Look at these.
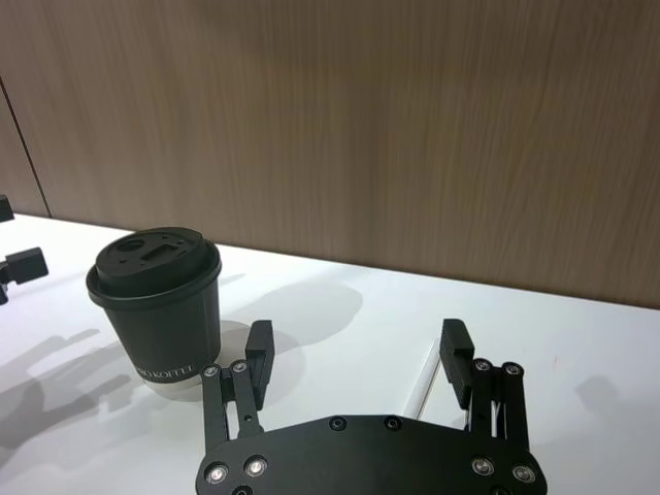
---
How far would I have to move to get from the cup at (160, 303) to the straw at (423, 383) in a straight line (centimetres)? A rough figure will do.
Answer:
20 centimetres
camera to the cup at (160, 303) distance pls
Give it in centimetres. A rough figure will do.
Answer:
25 centimetres
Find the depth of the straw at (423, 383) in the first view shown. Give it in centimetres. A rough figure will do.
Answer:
31 centimetres
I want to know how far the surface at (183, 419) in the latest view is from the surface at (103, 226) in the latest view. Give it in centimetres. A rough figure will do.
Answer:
40 centimetres
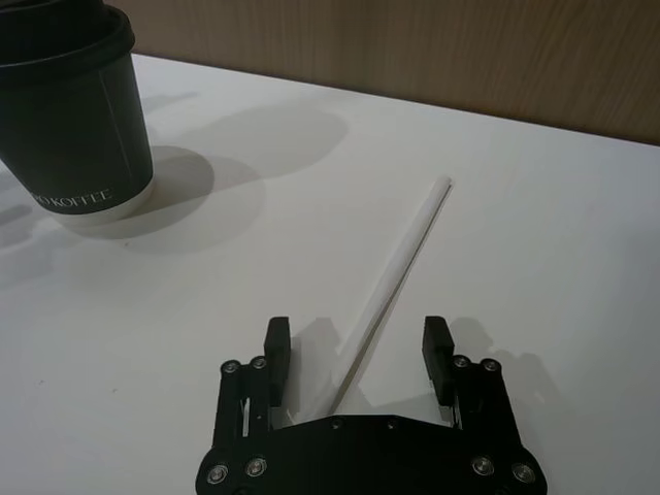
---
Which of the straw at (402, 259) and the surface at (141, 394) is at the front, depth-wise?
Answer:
the surface at (141, 394)
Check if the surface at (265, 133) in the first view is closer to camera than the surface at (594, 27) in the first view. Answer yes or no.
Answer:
no
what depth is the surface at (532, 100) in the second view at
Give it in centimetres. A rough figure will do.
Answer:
32 centimetres
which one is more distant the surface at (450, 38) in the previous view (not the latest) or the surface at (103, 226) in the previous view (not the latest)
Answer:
the surface at (103, 226) in the previous view (not the latest)
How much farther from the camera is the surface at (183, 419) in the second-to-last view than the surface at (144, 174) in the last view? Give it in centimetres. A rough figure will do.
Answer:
5 centimetres
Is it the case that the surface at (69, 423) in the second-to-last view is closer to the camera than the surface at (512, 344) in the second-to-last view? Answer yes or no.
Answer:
yes
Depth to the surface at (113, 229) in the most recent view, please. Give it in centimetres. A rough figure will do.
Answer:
23 centimetres
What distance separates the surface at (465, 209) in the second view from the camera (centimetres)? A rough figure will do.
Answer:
25 centimetres
